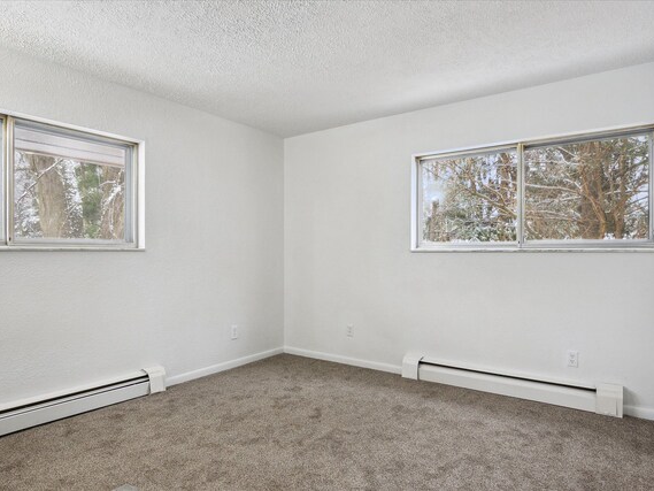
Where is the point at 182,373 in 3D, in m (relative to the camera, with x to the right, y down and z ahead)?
(-1.23, 1.09, 3.54)

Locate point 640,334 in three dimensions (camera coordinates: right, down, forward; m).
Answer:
(2.09, 0.59, 2.91)

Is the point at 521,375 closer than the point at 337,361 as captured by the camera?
Yes

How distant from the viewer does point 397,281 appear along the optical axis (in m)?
3.92

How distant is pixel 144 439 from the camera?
242 cm

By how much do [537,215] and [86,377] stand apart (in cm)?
355

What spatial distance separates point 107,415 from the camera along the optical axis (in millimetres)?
2761

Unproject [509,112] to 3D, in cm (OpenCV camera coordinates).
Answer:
(143, -105, 337)

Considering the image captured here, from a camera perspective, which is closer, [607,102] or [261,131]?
[607,102]

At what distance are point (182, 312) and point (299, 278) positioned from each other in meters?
1.38

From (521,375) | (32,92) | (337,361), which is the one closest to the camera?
(32,92)

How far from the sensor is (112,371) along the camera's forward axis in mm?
3053

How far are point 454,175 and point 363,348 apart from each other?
1818mm

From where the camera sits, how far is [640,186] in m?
3.01

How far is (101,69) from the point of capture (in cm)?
286

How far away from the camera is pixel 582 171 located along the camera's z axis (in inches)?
126

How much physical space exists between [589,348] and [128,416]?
3212mm

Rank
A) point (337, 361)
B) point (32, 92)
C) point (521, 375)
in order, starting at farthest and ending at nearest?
point (337, 361), point (521, 375), point (32, 92)

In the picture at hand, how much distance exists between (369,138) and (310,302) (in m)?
1.78

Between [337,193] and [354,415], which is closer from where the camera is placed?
[354,415]

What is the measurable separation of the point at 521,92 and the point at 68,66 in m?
3.29

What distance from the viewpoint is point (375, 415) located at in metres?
2.85

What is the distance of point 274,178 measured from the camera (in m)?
4.55
